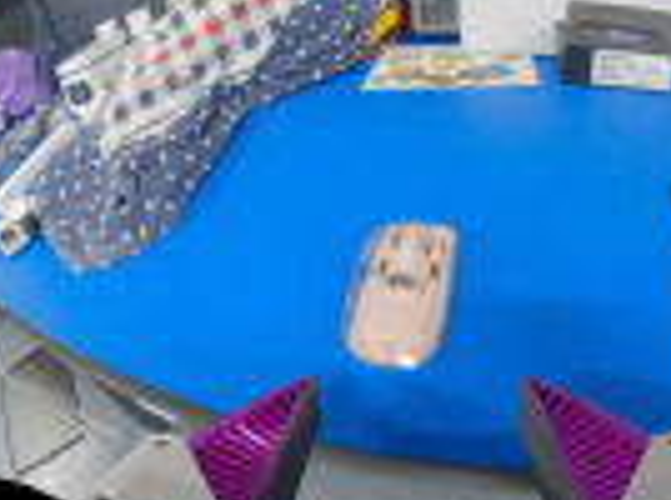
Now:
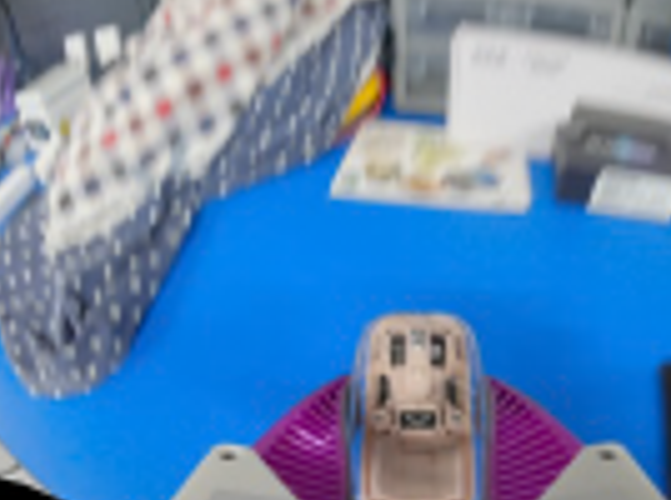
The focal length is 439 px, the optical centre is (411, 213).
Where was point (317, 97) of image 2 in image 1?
[345, 17]
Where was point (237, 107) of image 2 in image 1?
[276, 25]
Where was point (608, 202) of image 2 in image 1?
[608, 75]
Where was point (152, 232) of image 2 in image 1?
[203, 127]
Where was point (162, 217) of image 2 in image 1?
[212, 116]
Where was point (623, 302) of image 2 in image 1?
[630, 143]
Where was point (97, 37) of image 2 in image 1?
[128, 19]
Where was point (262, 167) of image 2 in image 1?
[300, 75]
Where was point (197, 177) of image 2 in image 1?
[243, 83]
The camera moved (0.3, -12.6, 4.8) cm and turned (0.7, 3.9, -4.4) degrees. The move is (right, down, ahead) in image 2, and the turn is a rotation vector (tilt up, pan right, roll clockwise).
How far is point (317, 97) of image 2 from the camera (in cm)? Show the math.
Same point in image 1: (345, 17)
Lens distortion: too large to triangulate
Depth ≈ 47.3 cm
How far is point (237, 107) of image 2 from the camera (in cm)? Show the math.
Same point in image 1: (276, 25)
Lens distortion: too large to triangulate
Depth ≈ 42.8 cm
